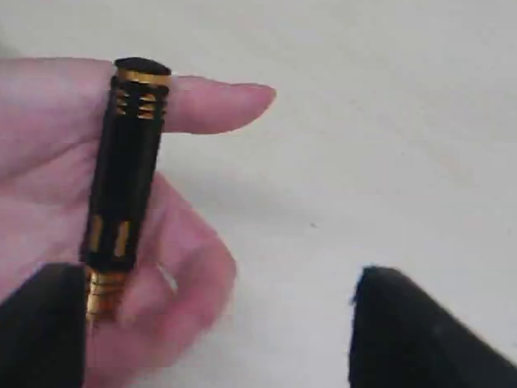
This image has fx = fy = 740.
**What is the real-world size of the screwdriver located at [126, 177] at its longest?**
7.6 cm, roughly.

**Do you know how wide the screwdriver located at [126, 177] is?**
Somewhere near 1.7 cm.

